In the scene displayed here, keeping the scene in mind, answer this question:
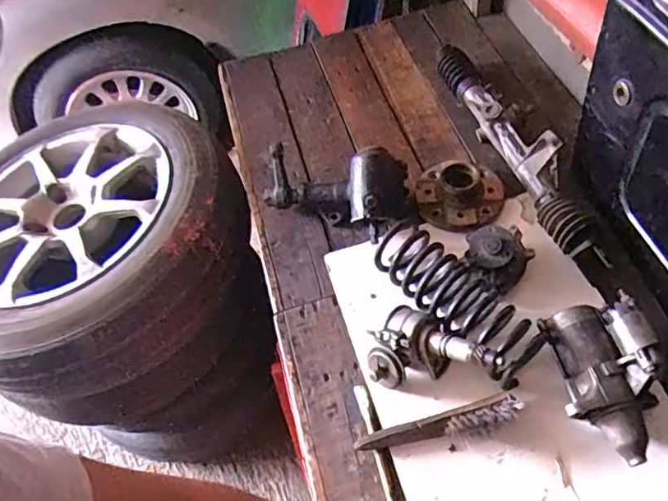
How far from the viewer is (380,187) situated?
85.6cm

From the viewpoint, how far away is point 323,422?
2.416 feet

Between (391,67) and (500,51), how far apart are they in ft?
0.747

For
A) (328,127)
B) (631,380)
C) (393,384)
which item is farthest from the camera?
(328,127)

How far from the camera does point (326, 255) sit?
2.869 ft

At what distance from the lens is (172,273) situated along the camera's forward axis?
3.024ft

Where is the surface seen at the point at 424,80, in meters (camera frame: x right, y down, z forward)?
(0.174, -0.328, 1.059)

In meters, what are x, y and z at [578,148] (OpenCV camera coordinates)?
(0.367, -0.154, 0.810)

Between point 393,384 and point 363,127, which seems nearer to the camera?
point 393,384

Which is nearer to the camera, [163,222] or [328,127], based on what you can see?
[163,222]

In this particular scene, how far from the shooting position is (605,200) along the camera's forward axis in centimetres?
76.5

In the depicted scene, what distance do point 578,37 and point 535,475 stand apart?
2.297 ft

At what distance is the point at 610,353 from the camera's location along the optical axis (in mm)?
660

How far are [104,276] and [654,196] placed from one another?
0.816m

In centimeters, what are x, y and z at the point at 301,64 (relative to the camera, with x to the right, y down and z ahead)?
(-6.5, -37.1, 111.8)

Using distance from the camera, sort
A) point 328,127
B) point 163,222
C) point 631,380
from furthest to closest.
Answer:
point 328,127, point 163,222, point 631,380

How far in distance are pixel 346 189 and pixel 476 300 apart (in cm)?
27.3

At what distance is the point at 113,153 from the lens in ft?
3.616

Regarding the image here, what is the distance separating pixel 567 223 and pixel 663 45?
0.271m

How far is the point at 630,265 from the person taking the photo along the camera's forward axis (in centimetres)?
74.7

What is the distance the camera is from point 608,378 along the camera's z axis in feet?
2.105

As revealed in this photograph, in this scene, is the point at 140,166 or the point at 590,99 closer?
the point at 590,99

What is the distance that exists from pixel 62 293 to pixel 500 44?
92.3 centimetres
